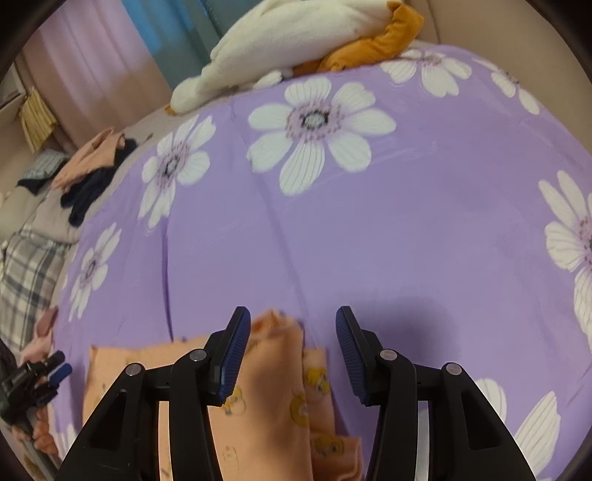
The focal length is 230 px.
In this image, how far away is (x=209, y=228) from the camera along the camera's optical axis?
282 mm

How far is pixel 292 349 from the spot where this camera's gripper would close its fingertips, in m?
0.04

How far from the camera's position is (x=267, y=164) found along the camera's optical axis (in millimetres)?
301

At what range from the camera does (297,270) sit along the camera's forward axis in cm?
21.0

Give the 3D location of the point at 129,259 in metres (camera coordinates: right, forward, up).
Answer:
(-0.297, 0.332, -0.009)

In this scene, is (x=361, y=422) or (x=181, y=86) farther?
(x=181, y=86)

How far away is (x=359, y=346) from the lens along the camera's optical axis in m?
0.08

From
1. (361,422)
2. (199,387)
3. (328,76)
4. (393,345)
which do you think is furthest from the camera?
(328,76)

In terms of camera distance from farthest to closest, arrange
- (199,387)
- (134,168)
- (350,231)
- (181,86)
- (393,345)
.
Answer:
(181,86)
(134,168)
(350,231)
(393,345)
(199,387)

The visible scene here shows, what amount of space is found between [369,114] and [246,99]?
0.24 metres

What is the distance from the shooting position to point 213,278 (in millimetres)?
238

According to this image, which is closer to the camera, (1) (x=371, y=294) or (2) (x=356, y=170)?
(1) (x=371, y=294)

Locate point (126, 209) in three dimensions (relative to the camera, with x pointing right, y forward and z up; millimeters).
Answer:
(-417, 443, 111)

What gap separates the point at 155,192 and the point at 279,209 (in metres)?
0.31

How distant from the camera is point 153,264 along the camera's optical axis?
0.957 ft

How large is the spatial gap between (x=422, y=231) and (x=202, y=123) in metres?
0.45

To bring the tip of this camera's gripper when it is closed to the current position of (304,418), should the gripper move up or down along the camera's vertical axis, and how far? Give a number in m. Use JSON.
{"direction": "down", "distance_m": 0.071}

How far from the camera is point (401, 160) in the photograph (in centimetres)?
23.9

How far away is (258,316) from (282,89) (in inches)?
15.87

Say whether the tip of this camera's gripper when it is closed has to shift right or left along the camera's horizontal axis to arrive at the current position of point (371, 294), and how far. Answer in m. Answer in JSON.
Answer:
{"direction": "right", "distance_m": 0.060}

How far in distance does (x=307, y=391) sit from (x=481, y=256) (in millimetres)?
182

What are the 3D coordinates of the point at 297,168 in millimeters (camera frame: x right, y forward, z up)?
(2, 281, 111)

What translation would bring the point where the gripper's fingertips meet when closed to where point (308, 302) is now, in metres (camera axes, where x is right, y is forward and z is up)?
(0.010, 0.060, -0.004)

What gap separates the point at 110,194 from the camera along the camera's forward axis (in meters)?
0.48

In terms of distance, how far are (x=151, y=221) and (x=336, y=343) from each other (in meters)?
0.39

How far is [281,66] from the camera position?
38.6 centimetres

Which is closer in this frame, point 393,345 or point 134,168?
point 393,345
